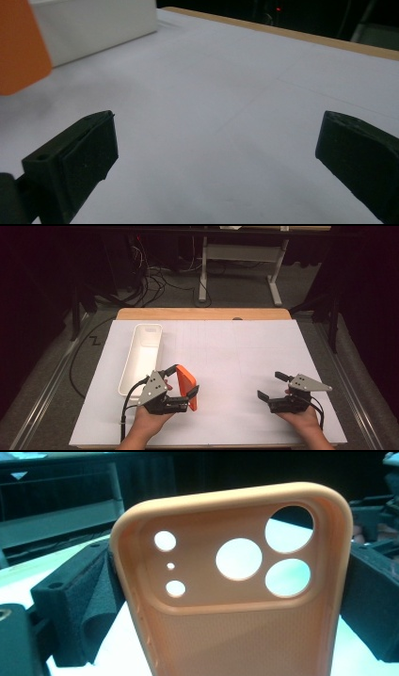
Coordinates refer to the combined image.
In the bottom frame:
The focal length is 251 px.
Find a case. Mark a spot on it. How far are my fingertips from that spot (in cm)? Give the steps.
Where the fingertips would meet: at (226, 557), depth ≈ 10.8 cm
Case: at (236, 620), depth ≈ 9.6 cm
Forward = object depth - fingertip depth = 9.6 - 10.8 = -1.2 cm
Right of the fingertips ≈ 0.3 cm
Down from the fingertips ≈ 2.5 cm
Total distance = sqrt(forward^2 + right^2 + down^2) = sqrt((-1.2)^2 + 0.3^2 + 2.5^2) = 2.8 cm
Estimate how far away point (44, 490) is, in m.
1.52
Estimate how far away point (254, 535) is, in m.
0.09
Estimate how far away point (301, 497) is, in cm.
7.6
